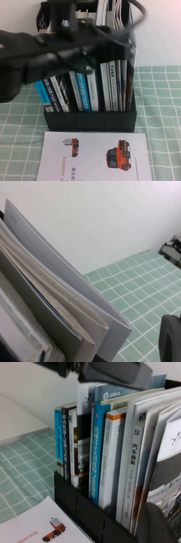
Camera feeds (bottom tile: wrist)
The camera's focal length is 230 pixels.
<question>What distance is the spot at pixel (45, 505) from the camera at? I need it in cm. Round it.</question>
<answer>53 cm or so.</answer>
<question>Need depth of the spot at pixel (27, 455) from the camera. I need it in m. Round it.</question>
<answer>I'd say 0.72 m.</answer>
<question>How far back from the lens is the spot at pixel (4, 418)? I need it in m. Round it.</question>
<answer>Somewhere near 0.94 m.</answer>
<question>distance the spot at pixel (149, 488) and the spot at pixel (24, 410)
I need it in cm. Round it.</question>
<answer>Approximately 82 cm.</answer>
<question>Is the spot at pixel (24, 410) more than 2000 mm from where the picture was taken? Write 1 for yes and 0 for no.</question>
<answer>0</answer>
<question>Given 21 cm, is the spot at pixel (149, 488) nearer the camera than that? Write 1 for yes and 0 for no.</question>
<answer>0</answer>
